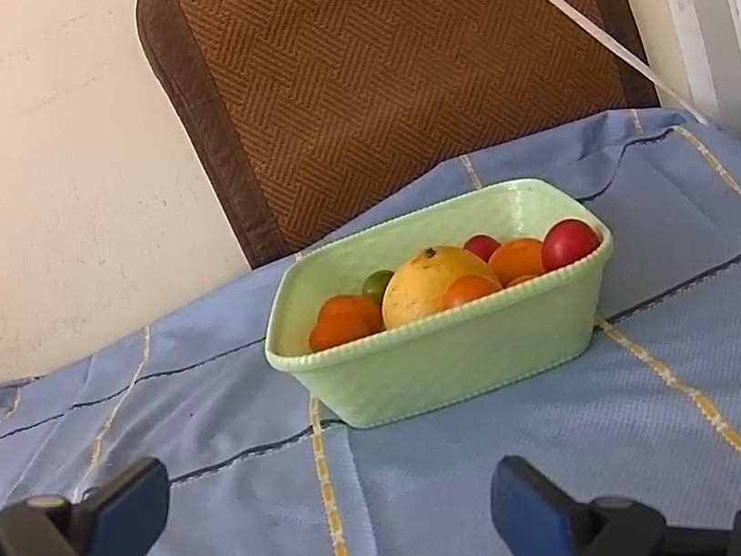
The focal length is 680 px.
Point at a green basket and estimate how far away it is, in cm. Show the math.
Pixel: (512, 334)
Edge pixels: (271, 365), (612, 244)
Apparent span = √((612 − 271)² + (365 − 244)²) = 362 px
True span ≈ 16.1 cm
Distance = focal length × true span / apparent span = 680 × 16.1 / 362 = 30.2 cm
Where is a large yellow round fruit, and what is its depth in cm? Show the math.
Pixel: (415, 288)
Edge pixels: (382, 306), (476, 257)
Apparent span = √((476 − 382)² + (306 − 257)²) = 106 px
True span ≈ 5.3 cm
Distance = focal length × true span / apparent span = 680 × 5.3 / 106 = 34.0 cm
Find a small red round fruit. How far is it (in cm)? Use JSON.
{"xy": [572, 239], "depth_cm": 28.9}
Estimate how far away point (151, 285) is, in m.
0.59
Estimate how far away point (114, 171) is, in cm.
54.6
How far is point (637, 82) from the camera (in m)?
0.52
